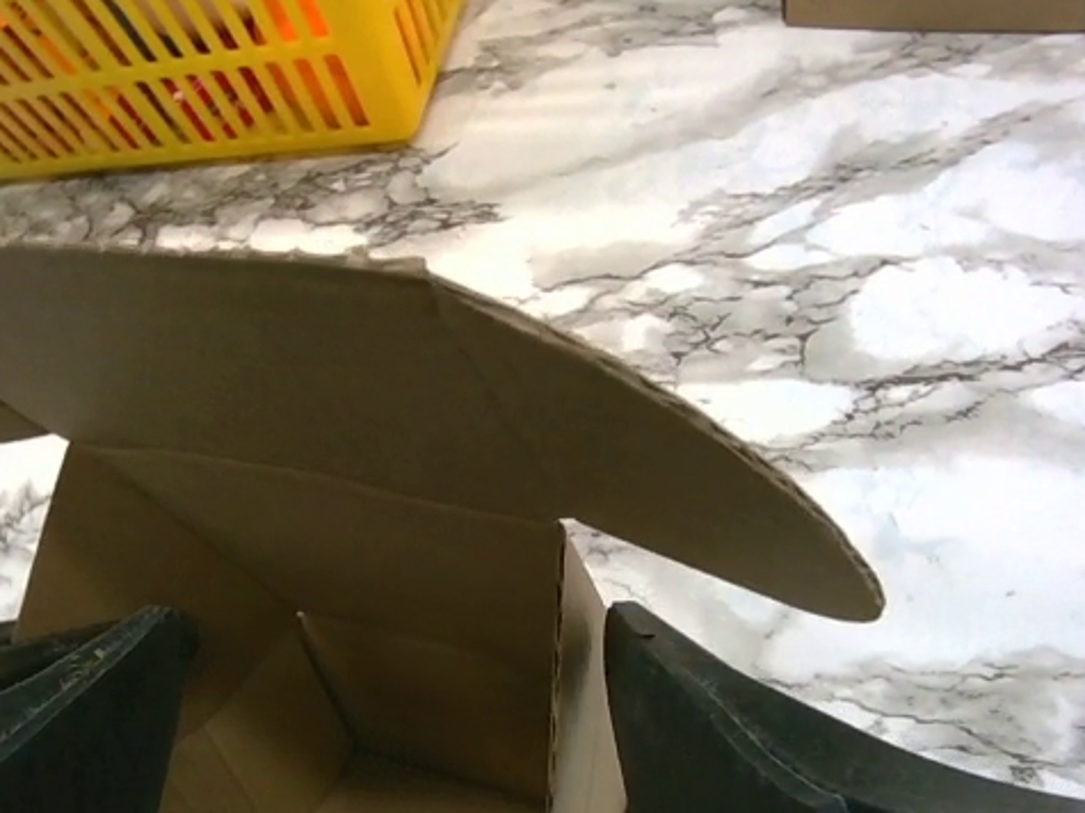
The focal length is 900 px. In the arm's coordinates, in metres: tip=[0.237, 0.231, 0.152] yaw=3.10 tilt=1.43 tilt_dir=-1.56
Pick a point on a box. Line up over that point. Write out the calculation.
Box: pixel (332, 457)
Spot straight below the gripper: (572, 809)
Gap right in the picture ~ 0.000 m
Gap up in the picture ~ 0.019 m
Picture right, in the arm's axes = (cos(yaw), sin(yaw)) = (cos(3.10), sin(3.10)) = (-0.999, 0.042)
Picture up, in the arm's axes = (-sin(yaw), cos(yaw)) = (-0.042, -0.999)
Move = gap right * picture right + gap up * picture up = 0.000 * (-0.999, 0.042) + 0.019 * (-0.042, -0.999) = (-0.001, -0.019) m
New position = tip + move = (0.237, 0.231) + (-0.001, -0.019) = (0.236, 0.212) m
Length of the move = sqrt((-0.001)**2 + (-0.019)**2) = 0.019 m
Already lined up (within 0.02 m)? 0.019 < 0.02, so yes
